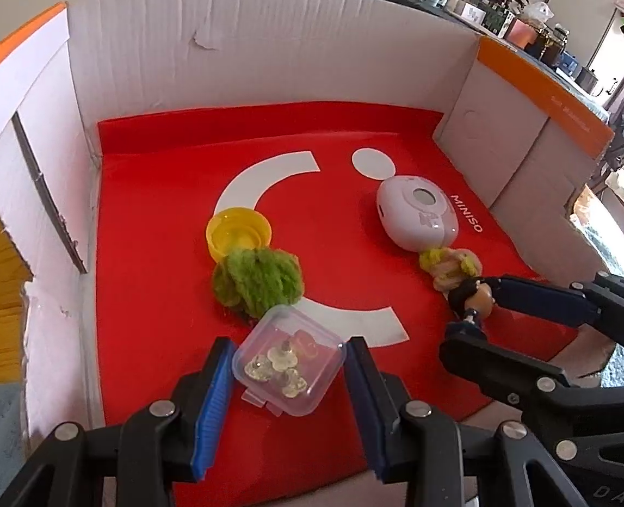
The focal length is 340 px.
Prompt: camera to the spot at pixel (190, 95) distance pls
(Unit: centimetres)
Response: Around 17.2 cm.

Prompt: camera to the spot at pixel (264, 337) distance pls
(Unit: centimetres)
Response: Around 11.4 cm.

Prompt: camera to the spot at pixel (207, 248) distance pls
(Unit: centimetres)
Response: Around 15.7 cm.

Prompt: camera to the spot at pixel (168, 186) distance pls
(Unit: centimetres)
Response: Around 17.5 cm.

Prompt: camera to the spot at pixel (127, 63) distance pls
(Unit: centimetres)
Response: Around 13.9 cm.

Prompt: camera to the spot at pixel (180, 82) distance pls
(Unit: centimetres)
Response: Around 16.3 cm.

